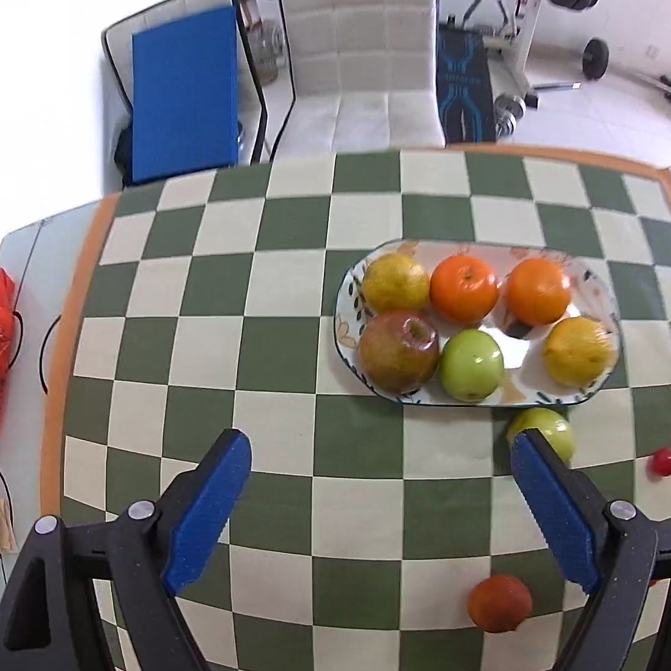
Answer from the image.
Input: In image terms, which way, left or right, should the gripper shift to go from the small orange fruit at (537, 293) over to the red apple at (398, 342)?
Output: left
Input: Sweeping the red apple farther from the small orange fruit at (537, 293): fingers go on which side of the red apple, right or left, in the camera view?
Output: right
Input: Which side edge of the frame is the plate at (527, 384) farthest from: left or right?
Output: left
